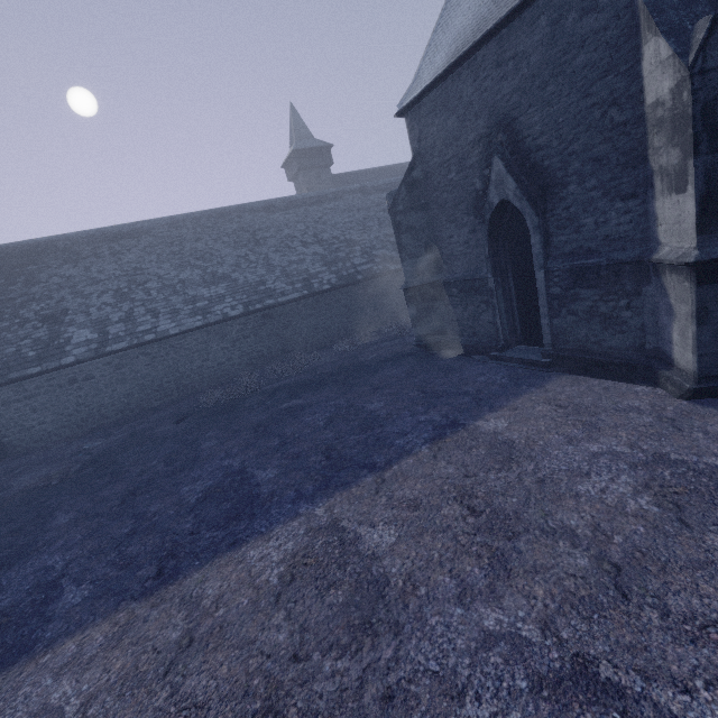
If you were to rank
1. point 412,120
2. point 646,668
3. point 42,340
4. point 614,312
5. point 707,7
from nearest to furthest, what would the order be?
point 646,668 < point 707,7 < point 614,312 < point 412,120 < point 42,340

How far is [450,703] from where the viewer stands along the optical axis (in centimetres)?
294

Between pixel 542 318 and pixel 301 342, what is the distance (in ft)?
40.5

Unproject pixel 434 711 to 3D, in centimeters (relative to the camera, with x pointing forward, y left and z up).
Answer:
(292, -62, -287)

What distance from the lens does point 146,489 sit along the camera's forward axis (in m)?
8.20

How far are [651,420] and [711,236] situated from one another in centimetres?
290

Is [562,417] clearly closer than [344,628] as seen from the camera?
No

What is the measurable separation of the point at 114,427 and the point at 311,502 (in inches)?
475

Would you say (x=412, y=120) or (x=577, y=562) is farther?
(x=412, y=120)

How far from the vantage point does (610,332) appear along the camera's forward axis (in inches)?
295

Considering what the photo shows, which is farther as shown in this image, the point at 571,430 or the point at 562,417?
the point at 562,417

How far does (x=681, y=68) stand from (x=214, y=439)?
38.8ft

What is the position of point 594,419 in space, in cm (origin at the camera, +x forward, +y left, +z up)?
(629, -412, -105)

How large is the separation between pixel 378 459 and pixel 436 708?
13.3 feet

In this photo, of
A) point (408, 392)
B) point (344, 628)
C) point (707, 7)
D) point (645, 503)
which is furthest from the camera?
point (408, 392)

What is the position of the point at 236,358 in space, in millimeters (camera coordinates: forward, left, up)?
(17344, 5935, 27)

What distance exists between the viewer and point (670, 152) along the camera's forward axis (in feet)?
18.3

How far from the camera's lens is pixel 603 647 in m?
3.04

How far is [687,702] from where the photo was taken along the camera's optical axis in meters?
2.59

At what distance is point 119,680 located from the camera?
12.8ft

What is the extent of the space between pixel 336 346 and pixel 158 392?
26.9ft

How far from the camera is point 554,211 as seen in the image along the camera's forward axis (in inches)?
313

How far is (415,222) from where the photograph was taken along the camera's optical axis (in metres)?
11.7
